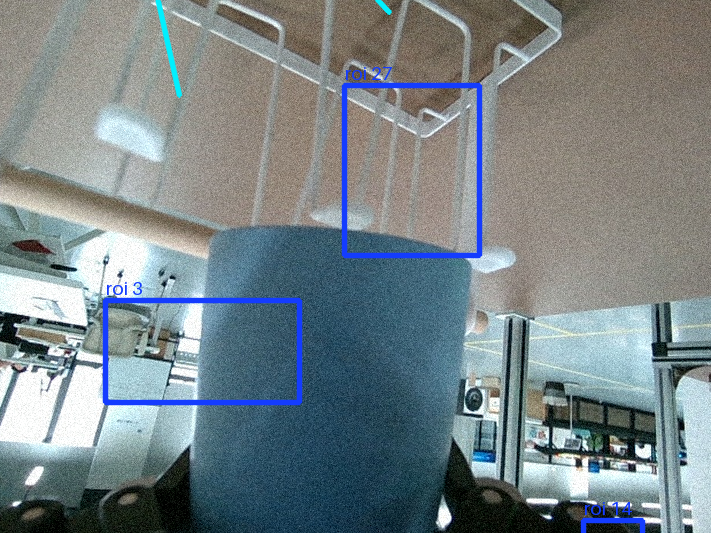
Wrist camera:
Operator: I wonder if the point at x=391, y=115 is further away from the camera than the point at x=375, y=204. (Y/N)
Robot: N
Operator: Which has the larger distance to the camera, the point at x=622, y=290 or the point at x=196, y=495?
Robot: The point at x=622, y=290
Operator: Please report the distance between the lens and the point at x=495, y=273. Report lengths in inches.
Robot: 27.2 in
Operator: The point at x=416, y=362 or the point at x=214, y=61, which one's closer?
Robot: The point at x=416, y=362
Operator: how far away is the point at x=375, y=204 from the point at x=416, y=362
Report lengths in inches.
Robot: 15.3 in
